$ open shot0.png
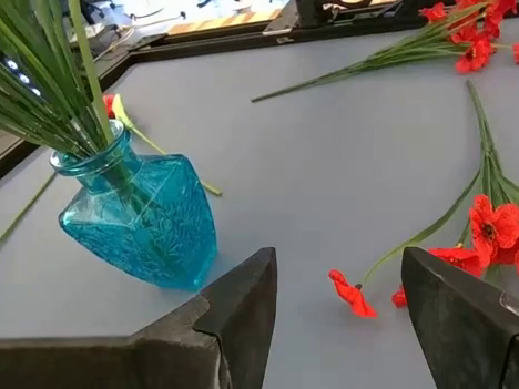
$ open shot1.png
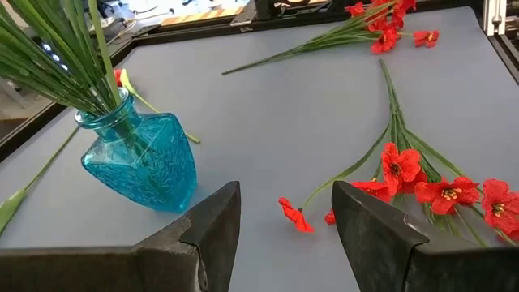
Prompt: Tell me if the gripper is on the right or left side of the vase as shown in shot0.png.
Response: right

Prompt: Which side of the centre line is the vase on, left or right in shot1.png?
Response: left

